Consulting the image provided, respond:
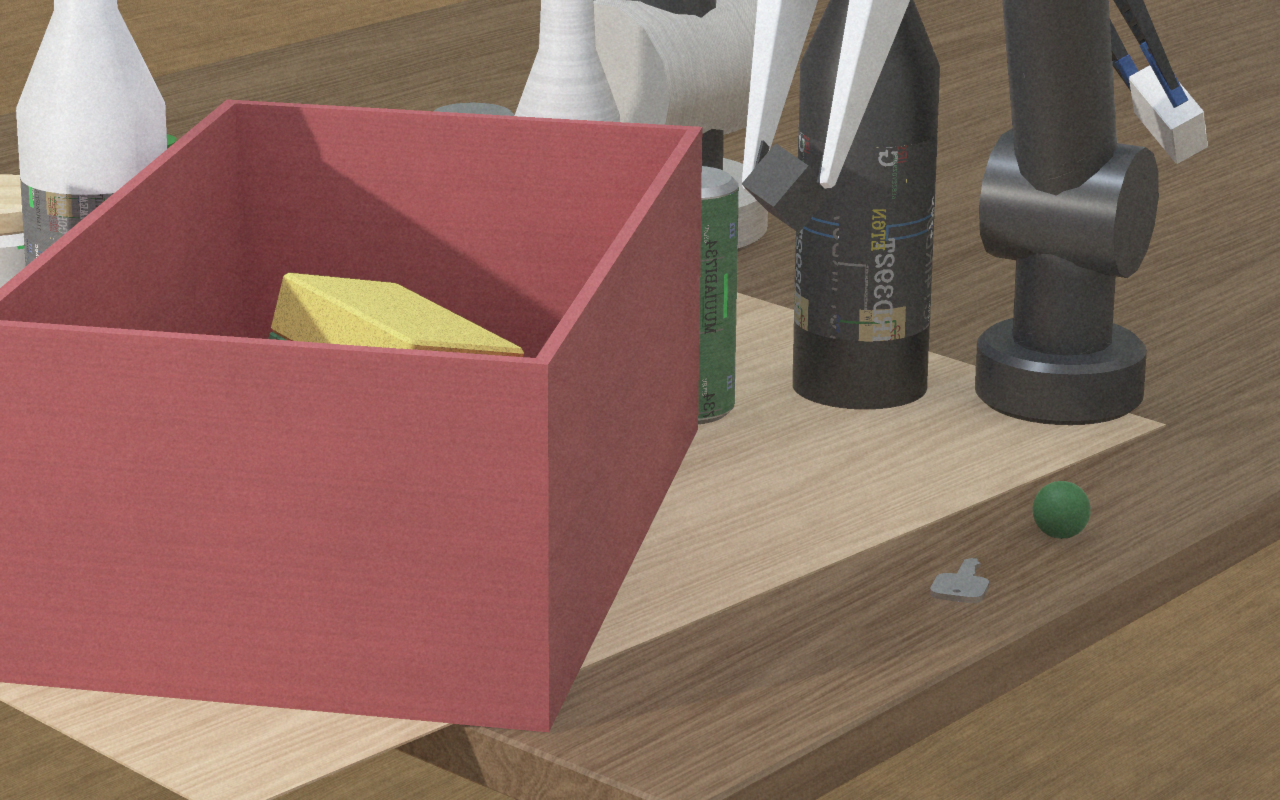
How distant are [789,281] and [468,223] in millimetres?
328

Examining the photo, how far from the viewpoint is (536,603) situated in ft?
4.57

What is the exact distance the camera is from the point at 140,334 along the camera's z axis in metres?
1.39

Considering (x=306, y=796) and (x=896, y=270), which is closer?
(x=896, y=270)

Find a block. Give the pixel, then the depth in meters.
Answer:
(786,188), 1.423 meters

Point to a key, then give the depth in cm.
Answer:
[961,584], 156.4 cm

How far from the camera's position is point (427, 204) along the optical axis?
1.74 metres

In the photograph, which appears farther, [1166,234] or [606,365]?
[1166,234]

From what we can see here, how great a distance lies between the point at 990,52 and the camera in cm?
256.0

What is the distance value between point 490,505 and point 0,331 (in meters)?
0.23

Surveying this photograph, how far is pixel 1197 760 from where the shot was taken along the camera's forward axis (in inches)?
133.94

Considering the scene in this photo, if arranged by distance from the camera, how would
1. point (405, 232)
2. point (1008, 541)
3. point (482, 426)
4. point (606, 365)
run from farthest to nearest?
point (405, 232) → point (1008, 541) → point (606, 365) → point (482, 426)

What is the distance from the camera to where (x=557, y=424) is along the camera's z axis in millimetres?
1384

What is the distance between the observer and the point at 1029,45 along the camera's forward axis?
1693 mm

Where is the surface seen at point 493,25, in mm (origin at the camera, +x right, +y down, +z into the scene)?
(-119, -303, 2632)

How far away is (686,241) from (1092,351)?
9.89 inches

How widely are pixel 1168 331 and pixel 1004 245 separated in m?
0.20

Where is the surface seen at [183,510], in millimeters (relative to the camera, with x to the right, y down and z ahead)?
(-198, 48, 1411)

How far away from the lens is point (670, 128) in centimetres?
170.2
